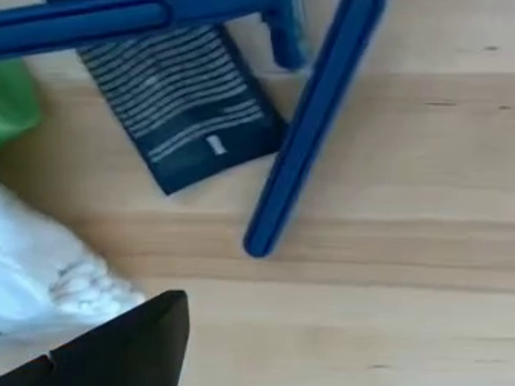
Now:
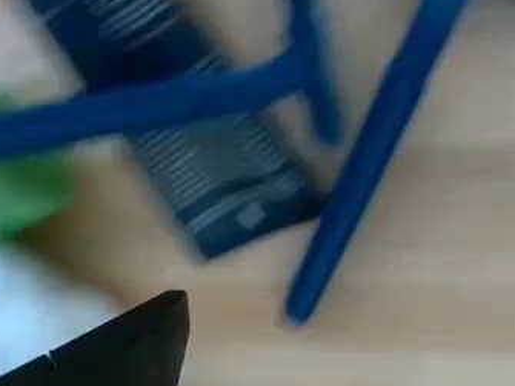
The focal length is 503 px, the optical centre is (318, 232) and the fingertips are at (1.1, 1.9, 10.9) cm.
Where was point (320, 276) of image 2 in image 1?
[276, 213]
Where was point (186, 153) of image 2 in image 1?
[147, 77]
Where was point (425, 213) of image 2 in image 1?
[378, 148]
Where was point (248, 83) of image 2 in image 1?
out of view
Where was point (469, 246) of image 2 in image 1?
[422, 181]
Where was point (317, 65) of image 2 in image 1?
out of view
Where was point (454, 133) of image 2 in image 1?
[407, 65]
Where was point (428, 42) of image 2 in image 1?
out of view
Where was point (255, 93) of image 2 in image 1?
[223, 7]
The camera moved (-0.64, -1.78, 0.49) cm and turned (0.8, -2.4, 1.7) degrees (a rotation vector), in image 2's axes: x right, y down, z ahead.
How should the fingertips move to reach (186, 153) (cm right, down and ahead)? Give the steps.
In image 1: (147, 77)
Lens distortion: small
With the camera's turn undone = (147, 77) rotated by (-0.8, 2.4, -1.7) degrees = (167, 91)
Shift in y = 91 - 153 = -62 px
Pixels from centre = 91 - 232 = -141 px
Depth = (focal length * move down - pixels from centre * move ahead) / shift = (503 * (-1.78) - (-141) * 0.49) / (-62) = (-895.34 - (-69.09)) / (-62) = -826.25 / (-62) = 13.3 cm
Right of the camera = (x - centre x) * depth / focal length = (186 - 318) * 13.3 / 503 = -3.5 cm
Down from the camera = (y - centre y) * depth / focal length = (153 - 232) * 13.3 / 503 = -2.1 cm
From the fingertips = (right, down, depth) - fingertips = (-3.5, -2.1, 13.3) - (1.1, 1.9, 10.9) = (-4.6, -4.0, 2.4) cm
Between the fingers? no
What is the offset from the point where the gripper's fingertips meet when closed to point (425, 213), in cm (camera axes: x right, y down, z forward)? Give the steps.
In image 1: (378, 148)
Lens distortion: small
With the camera's turn undone = (378, 148) rotated by (-0.8, 2.4, -1.7) degrees = (397, 153)
Shift in y = 153 - 213 = -60 px
Pixels from centre = 153 - 232 = -79 px
Depth = (focal length * move down - pixels from centre * move ahead) / shift = (503 * (-1.78) - (-79) * 0.49) / (-60) = (-895.34 - (-38.71)) / (-60) = -856.63 / (-60) = 14.3 cm
Right of the camera = (x - centre x) * depth / focal length = (425 - 318) * 14.3 / 503 = 3.0 cm
Down from the camera = (y - centre y) * depth / focal length = (213 - 232) * 14.3 / 503 = -0.5 cm
From the fingertips = (right, down, depth) - fingertips = (3.0, -0.5, 14.3) - (1.1, 1.9, 10.9) = (1.9, -2.4, 3.4) cm
Between the fingers? no
